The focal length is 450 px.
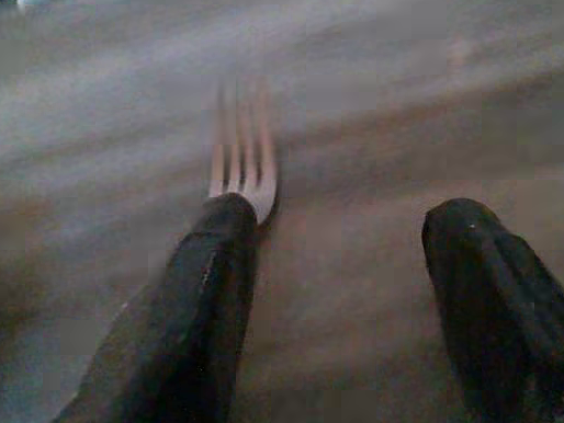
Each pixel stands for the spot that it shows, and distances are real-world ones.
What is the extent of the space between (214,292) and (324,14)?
0.591ft

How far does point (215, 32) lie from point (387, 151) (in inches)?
5.09

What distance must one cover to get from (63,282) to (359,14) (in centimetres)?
16.6

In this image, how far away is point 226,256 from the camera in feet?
0.238

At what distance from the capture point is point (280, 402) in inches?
3.39

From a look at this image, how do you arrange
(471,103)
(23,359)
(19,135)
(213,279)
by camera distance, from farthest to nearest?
(19,135) > (471,103) > (23,359) > (213,279)

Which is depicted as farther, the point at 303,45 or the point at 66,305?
the point at 303,45

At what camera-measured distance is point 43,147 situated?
0.567 ft

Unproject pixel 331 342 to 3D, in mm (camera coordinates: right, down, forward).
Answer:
(10, 27, 92)

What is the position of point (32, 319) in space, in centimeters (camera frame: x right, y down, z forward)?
(-6.0, 2.6, 11.0)

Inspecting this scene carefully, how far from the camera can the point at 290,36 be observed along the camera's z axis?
0.650 feet

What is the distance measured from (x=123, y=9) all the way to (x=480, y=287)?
0.917 feet

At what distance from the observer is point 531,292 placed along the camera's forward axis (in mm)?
64

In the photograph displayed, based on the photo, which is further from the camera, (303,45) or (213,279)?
(303,45)

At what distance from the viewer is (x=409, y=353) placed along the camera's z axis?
86mm

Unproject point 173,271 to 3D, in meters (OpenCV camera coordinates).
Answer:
(-0.016, 0.009, 0.069)

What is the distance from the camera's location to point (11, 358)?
0.338 feet

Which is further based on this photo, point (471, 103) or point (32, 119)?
point (32, 119)

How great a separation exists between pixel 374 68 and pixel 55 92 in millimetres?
148

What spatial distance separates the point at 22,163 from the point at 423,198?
0.473ft

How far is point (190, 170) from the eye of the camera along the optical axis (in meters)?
0.140

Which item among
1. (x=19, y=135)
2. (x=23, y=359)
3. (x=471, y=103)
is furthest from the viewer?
(x=19, y=135)

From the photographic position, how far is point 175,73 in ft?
0.633
